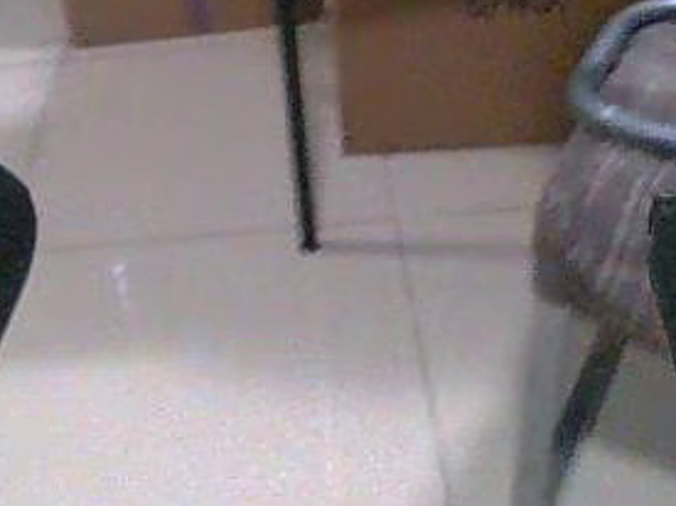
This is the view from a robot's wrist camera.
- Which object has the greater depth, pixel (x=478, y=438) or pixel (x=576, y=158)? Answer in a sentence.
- Seen from the camera, of pixel (x=478, y=438) and pixel (x=576, y=158) the further one is pixel (x=478, y=438).
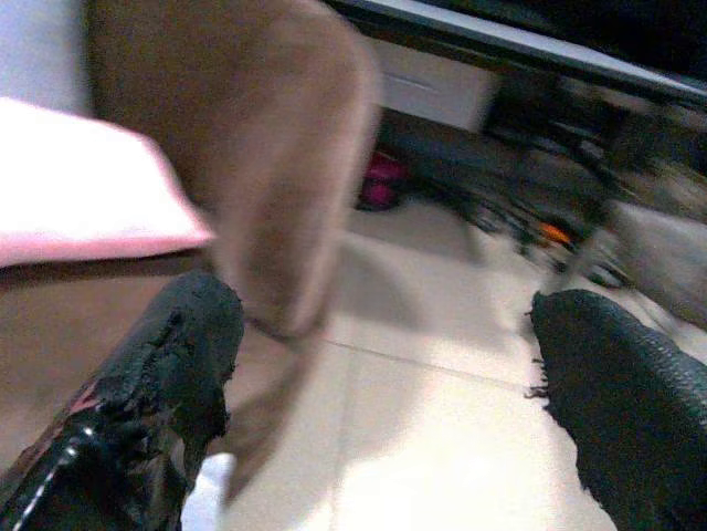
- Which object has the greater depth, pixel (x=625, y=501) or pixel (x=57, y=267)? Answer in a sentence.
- Seen from the camera, of pixel (x=625, y=501) and pixel (x=57, y=267) the further one is pixel (x=57, y=267).
